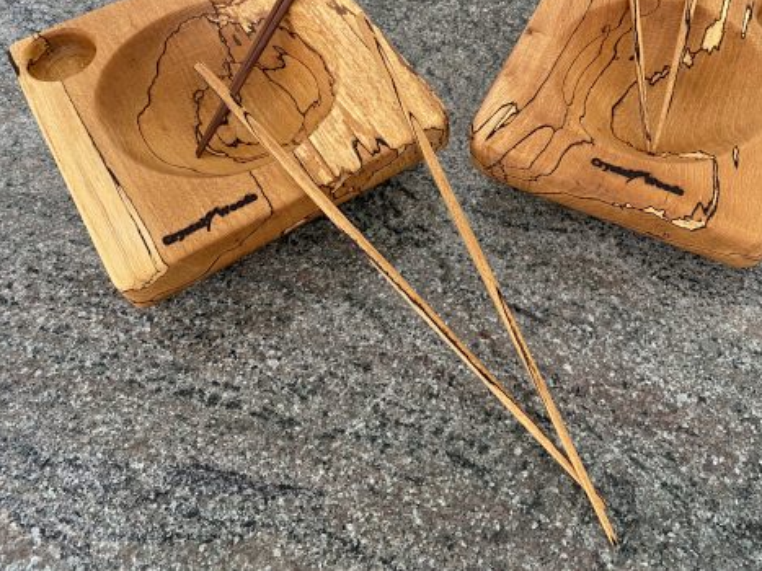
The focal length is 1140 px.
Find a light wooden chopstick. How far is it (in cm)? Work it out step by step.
Location: (485, 270)
Endpoints: (363, 20), (612, 539)
Apparent span = √((612 − 363)² + (539 − 20)²) = 576 px
Physical span ≈ 26.6 cm
Distance from the camera = focal length × physical span / apparent span = 1140 × 26.6 / 576 = 52.6 cm
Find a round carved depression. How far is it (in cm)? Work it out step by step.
Location: (188, 103)
Endpoints: (97, 98), (333, 87)
Apparent span = √((333 − 97)² + (98 − 87)²) = 236 px
Physical span ≈ 12.3 cm
Distance from the camera = focal length × physical span / apparent span = 1140 × 12.3 / 236 = 59.4 cm
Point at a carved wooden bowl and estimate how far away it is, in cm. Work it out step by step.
Location: (163, 111)
Endpoints: (56, 157), (405, 66)
Apparent span = √((405 − 56)² + (157 − 66)²) = 361 px
Physical span ≈ 17.9 cm
Distance from the camera = focal length × physical span / apparent span = 1140 × 17.9 / 361 = 56.5 cm
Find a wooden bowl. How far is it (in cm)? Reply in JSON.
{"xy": [707, 119], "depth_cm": 59.7}
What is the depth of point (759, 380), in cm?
56.0
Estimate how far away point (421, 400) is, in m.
0.555
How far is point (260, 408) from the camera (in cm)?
55.1
